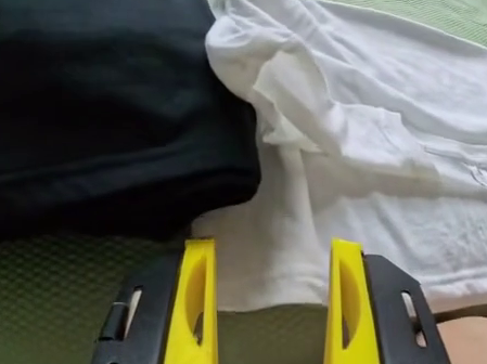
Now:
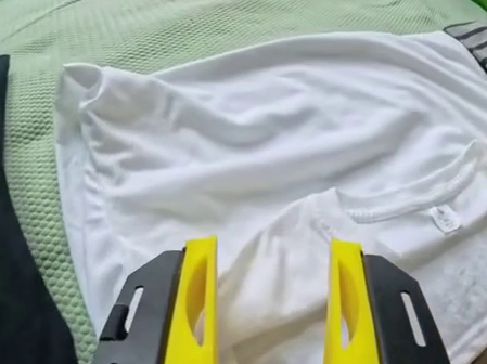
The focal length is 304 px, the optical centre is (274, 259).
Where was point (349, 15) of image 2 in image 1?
[453, 22]
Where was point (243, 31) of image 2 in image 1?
[374, 4]
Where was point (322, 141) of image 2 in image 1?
[431, 89]
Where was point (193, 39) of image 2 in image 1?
out of view
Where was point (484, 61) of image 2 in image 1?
out of view
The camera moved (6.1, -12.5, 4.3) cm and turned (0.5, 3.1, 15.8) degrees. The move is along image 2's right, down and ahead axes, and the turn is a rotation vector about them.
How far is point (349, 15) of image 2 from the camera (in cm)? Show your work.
In image 1: (453, 22)
Lens distortion: too large to triangulate
Estimated depth ≈ 37.4 cm
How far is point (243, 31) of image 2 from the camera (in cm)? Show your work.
In image 1: (374, 4)
Lens distortion: too large to triangulate
Estimated depth ≈ 31.6 cm
